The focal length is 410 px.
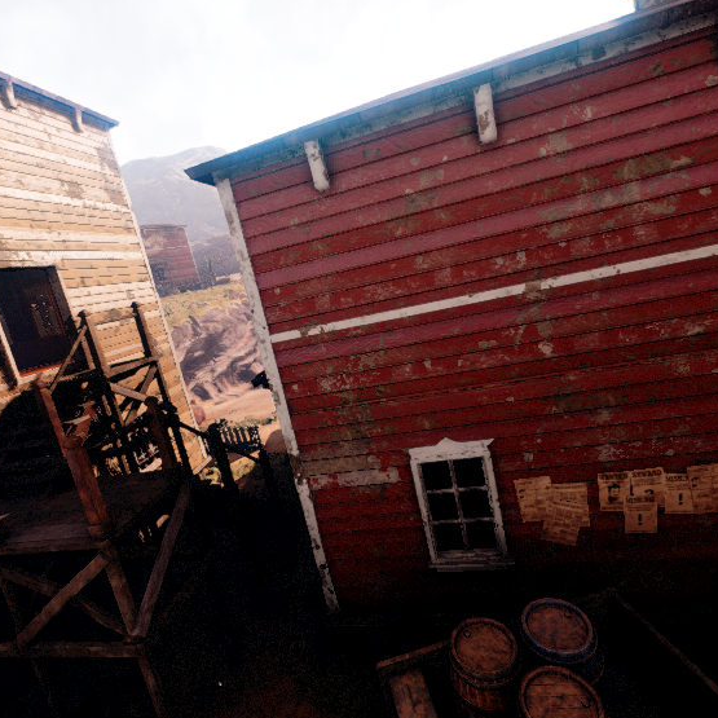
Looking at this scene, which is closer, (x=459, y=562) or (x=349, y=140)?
(x=349, y=140)

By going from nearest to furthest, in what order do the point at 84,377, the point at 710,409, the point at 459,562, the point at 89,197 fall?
1. the point at 710,409
2. the point at 459,562
3. the point at 84,377
4. the point at 89,197

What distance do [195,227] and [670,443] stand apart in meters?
74.5

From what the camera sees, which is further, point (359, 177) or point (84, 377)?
point (84, 377)

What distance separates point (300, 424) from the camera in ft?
17.6

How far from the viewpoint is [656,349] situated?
4482mm

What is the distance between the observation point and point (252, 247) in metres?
4.91

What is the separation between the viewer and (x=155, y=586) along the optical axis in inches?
202

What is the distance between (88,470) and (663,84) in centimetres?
697

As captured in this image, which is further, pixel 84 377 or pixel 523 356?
pixel 84 377

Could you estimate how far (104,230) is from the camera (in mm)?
10274

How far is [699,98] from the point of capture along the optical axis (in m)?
3.89

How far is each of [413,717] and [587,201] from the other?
5219 millimetres

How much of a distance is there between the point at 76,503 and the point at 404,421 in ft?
15.2

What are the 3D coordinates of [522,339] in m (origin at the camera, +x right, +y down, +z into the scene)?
(1.79, -0.22, 4.66)

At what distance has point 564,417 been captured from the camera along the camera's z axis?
4.80 meters

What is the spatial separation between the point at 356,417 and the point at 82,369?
7269mm

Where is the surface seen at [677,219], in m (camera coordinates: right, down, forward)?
(3.10, -1.37, 4.16)

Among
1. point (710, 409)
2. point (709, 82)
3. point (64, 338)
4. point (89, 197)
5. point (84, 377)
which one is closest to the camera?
point (709, 82)

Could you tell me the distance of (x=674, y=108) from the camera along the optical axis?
3.93m

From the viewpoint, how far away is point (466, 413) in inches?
196

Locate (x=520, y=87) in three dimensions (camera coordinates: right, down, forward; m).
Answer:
(1.59, -2.68, 4.07)

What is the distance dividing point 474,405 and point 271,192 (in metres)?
3.43
